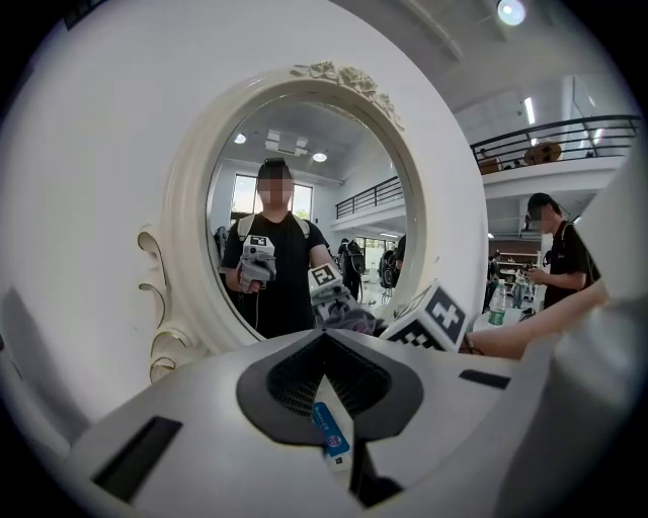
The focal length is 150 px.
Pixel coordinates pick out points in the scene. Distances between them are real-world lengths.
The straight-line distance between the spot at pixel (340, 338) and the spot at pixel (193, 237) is 189 millimeters.
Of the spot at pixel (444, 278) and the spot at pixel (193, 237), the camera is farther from the spot at pixel (444, 278).
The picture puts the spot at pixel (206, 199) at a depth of 170 millimeters.
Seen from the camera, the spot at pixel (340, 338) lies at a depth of 90 millimeters.
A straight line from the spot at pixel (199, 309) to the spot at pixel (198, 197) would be 137 millimeters long.
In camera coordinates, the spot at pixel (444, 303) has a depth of 147 millimeters.
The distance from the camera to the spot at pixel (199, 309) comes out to 153 millimeters.
